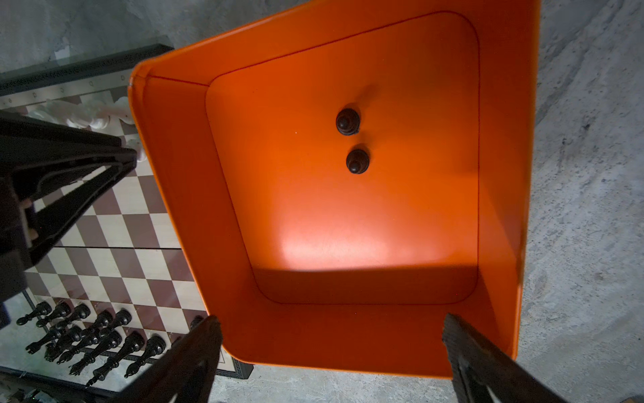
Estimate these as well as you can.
From the end effector fingertips to the orange tray at pixel <348, 227> it is 8.6 cm.
